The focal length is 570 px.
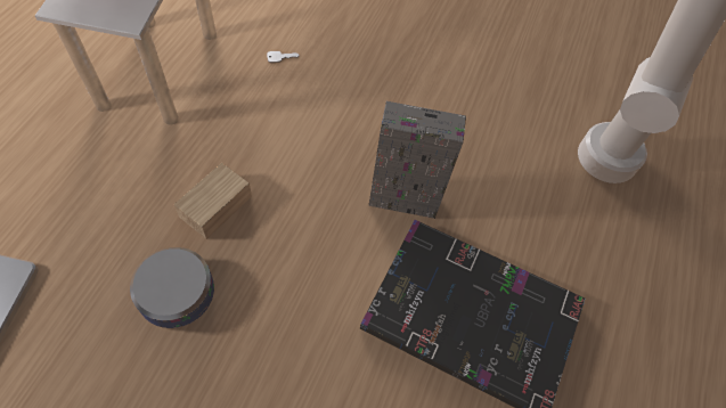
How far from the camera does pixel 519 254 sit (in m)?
0.702

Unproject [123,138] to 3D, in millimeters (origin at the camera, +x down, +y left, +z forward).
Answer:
(-86, 313, 747)

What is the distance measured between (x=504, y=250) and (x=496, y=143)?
0.163 metres

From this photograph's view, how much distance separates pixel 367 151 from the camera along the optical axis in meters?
0.764

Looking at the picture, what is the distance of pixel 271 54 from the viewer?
2.740 feet

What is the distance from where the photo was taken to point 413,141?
0.592 metres

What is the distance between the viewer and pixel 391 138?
594 millimetres

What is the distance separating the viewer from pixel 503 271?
2.196ft

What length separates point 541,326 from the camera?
0.639 meters

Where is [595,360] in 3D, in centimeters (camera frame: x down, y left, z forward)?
(17.5, -26.0, 64.2)

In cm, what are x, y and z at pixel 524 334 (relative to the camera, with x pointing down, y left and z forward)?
(14.4, -17.9, 63.3)

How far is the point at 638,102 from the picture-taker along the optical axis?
2.125 ft

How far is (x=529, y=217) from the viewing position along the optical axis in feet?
2.393

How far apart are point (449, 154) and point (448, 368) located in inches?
8.95
